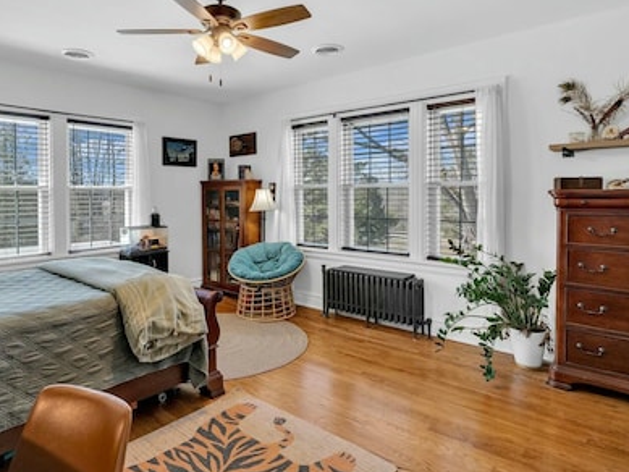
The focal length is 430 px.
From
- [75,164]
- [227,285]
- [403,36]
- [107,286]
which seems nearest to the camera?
[107,286]

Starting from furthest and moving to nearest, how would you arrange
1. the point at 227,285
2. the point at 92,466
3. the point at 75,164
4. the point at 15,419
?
the point at 227,285 → the point at 75,164 → the point at 15,419 → the point at 92,466

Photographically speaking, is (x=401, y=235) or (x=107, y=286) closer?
(x=107, y=286)

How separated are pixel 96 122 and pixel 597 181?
4612mm

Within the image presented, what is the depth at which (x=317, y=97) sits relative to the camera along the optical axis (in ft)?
15.6

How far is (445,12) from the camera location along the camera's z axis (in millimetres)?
2960

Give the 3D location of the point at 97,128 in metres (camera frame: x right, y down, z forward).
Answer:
(-2.41, -1.20, 4.48)

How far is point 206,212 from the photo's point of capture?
18.4 ft

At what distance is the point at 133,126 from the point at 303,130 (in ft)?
6.50

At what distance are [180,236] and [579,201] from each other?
14.0 feet

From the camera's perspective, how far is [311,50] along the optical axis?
3.65 metres

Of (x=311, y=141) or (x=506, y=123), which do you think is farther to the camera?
(x=311, y=141)

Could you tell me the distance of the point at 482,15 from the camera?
3052mm

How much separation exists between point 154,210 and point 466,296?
11.6 feet

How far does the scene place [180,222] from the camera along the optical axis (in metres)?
5.38

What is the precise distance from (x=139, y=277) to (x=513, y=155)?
9.97 ft

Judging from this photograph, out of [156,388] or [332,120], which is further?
[332,120]

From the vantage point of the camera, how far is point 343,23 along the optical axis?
307 centimetres

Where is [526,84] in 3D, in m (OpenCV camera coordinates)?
(1.69, -1.23, 3.48)

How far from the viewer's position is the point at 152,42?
3.28 m

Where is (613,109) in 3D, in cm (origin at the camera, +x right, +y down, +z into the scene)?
(211, -92, 314)

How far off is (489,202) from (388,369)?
1.58 m

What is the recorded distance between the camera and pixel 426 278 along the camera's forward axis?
4.19 meters
